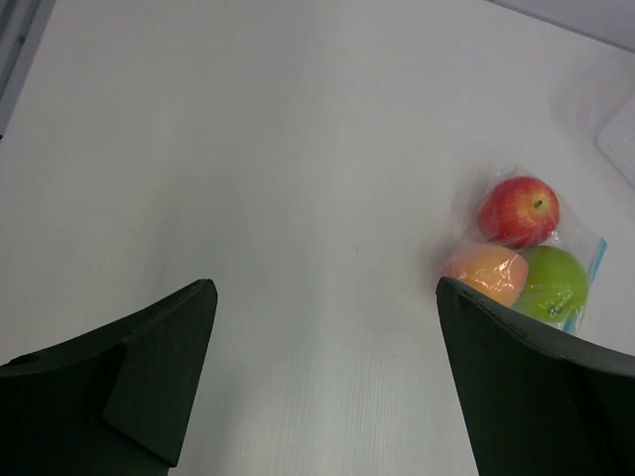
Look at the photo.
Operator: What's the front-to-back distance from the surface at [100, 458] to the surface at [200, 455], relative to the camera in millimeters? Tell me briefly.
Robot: About 247 millimeters.
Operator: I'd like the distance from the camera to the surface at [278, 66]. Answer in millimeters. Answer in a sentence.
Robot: The camera is 451 millimeters from the surface at [278, 66].
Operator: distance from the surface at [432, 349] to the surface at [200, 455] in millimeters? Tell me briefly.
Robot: Just about 242 millimeters.
